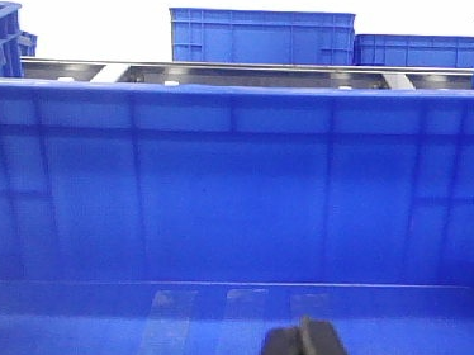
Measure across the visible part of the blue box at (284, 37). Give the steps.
Physical span ≈ 32.8 cm
Opposite edges: (173, 34), (353, 40)
Span in the image = √((353 − 173)² + (40 − 34)²) = 180 px
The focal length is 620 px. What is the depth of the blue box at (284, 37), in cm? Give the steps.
Distance from the camera = focal length × physical span / span in the image = 620 × 32.8 / 180 = 113.0 cm
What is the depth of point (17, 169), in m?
0.426
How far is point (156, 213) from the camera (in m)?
0.441
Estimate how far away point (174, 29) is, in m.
1.131
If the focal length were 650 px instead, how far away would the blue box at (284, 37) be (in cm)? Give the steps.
Distance from the camera = focal length × physical span / span in the image = 650 × 32.8 / 180 = 118.4 cm
